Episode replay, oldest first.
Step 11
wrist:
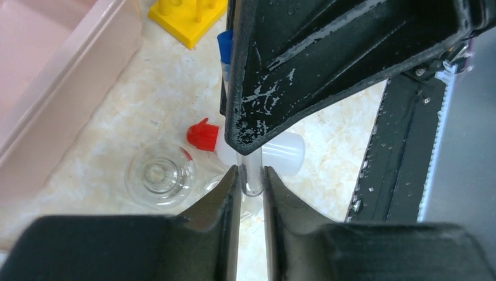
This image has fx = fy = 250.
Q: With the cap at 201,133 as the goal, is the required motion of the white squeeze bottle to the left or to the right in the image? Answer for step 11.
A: Left.
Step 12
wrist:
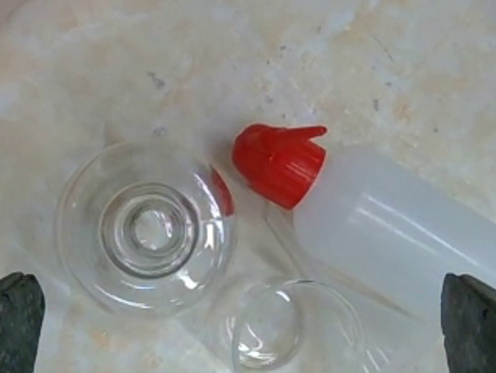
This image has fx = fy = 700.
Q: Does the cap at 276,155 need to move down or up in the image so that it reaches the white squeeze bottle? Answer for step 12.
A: Down.
